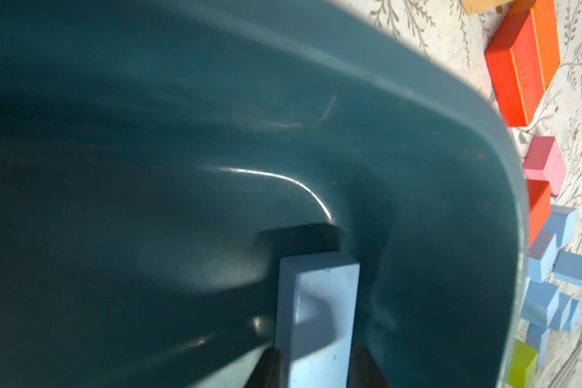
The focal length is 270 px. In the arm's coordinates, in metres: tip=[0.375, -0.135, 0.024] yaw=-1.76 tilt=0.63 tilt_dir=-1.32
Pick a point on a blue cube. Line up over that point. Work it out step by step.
Blue cube: at (542, 253)
Spot straight below the gripper: (322, 360)
Offset right in the image: about 0.218 m
Offset up in the image: about -0.009 m, after correcting for the viewing angle (in raw pixels, the point is above the landing spot)
Image right, in the arm's axes = (cos(yaw), sin(yaw)) = (cos(-1.76), sin(-1.76)) = (-0.188, -0.982)
Image up, in the arm's axes = (-sin(yaw), cos(yaw)) = (0.982, -0.188)
Move = offset right * image right + offset up * image up = 0.218 * (-0.188, -0.982) + (-0.009) * (0.982, -0.188) = (-0.050, -0.212) m
Target = tip + move = (0.375, -0.135) + (-0.050, -0.212) = (0.325, -0.347) m
Length of the move = sqrt((-0.050)^2 + (-0.212)^2) = 0.218 m
Lined up before the move (within 0.02 m)? 0.218 >= 0.02, so no
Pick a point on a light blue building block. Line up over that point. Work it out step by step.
Light blue building block: at (574, 266)
Spot straight below the gripper: (322, 360)
Offset right in the image: about 0.374 m
Offset up in the image: about -0.061 m, after correcting for the viewing angle (in raw pixels, the point is above the landing spot)
Image right, in the arm's axes = (cos(yaw), sin(yaw)) = (cos(-1.76), sin(-1.76)) = (-0.188, -0.982)
Image up, in the arm's axes = (-sin(yaw), cos(yaw)) = (0.982, -0.188)
Move = offset right * image right + offset up * image up = 0.374 * (-0.188, -0.982) + (-0.061) * (0.982, -0.188) = (-0.130, -0.356) m
Target = tip + move = (0.375, -0.135) + (-0.130, -0.356) = (0.245, -0.491) m
Length of the move = sqrt((-0.130)^2 + (-0.356)^2) = 0.379 m
Lined up before the move (within 0.02 m)? 0.379 >= 0.02, so no
